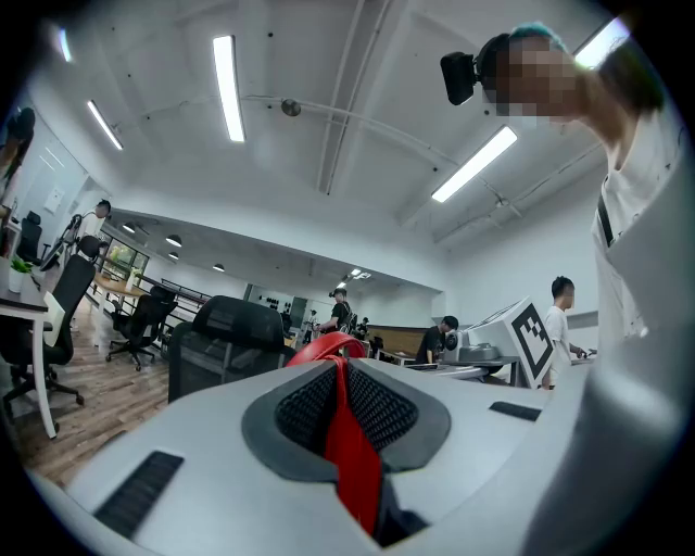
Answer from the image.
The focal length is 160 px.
### distance from camera to point [493, 289]? Use m. Round it.
about 2.1 m

### Does the camera see point [254, 275] at a greater distance than point [342, 179]?
yes

### how much deeper in the frame is point [458, 234] than point [484, 283]
Use m. Round it.
about 0.5 m

### Estimate depth: point [365, 187]. Use m. Round it.
about 2.7 m

### Is the gap between the camera and point [380, 247] smaller than 1 m?
no

